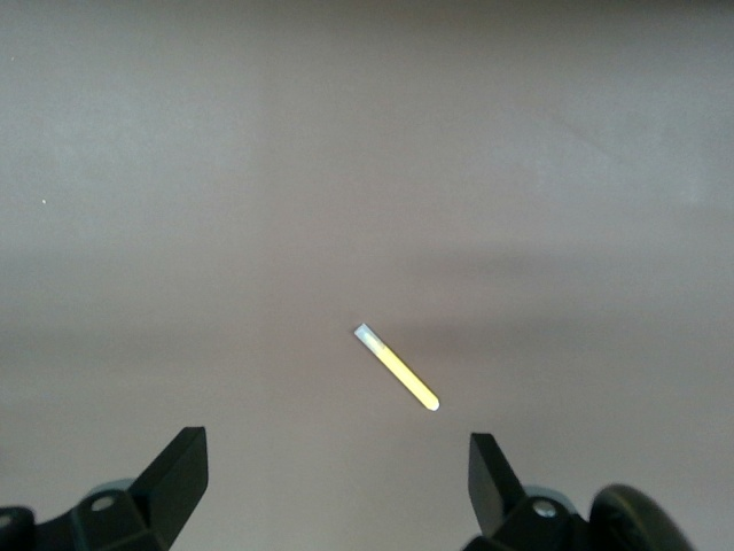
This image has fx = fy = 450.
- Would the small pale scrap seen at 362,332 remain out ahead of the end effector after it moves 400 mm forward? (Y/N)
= N.
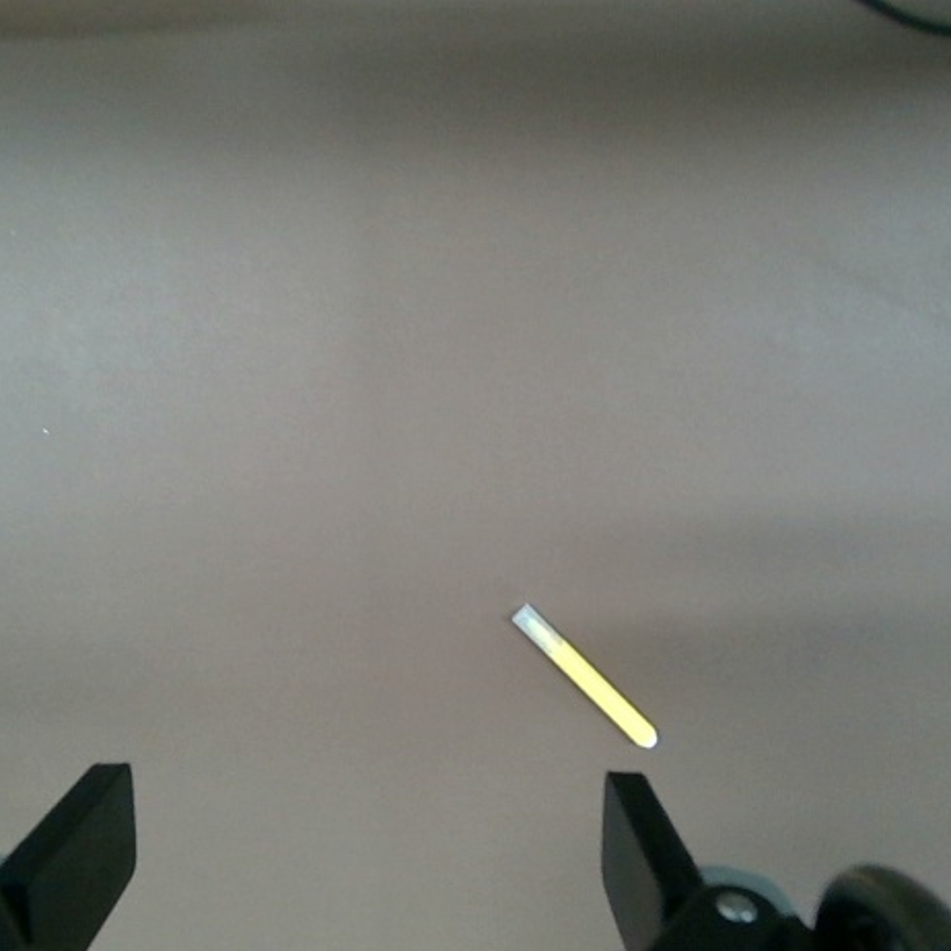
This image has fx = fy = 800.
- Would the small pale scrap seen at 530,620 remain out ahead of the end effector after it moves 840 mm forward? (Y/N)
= N.
